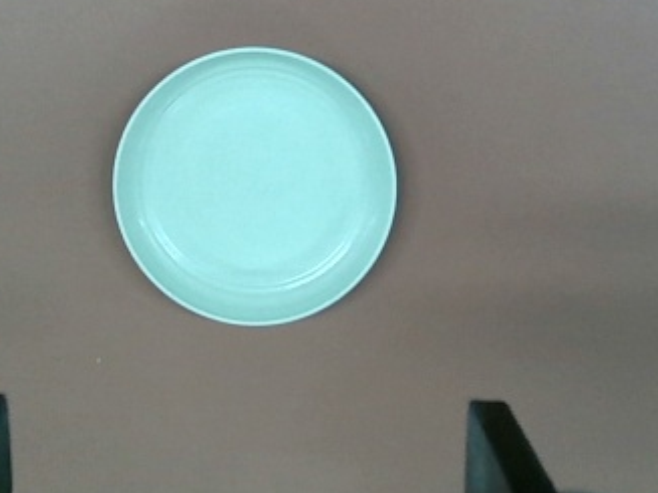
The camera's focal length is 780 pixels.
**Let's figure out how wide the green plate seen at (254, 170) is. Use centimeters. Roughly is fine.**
Approximately 20 cm.

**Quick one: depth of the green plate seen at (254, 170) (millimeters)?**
Approximately 566 mm.

